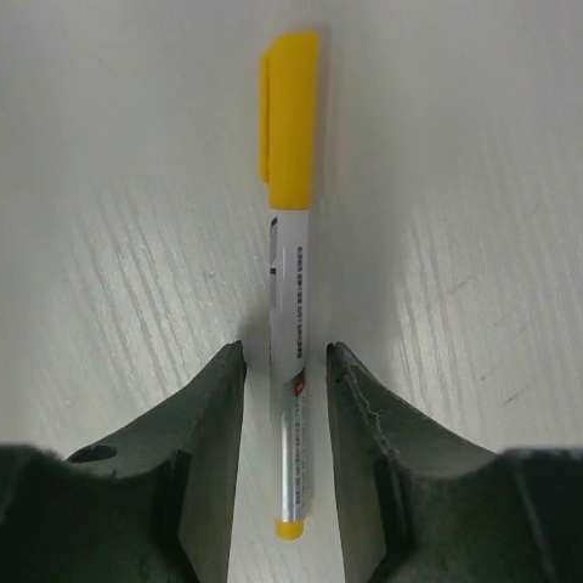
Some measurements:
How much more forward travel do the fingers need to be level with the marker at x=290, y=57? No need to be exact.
0.04 m
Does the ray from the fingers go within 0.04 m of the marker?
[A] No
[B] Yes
A
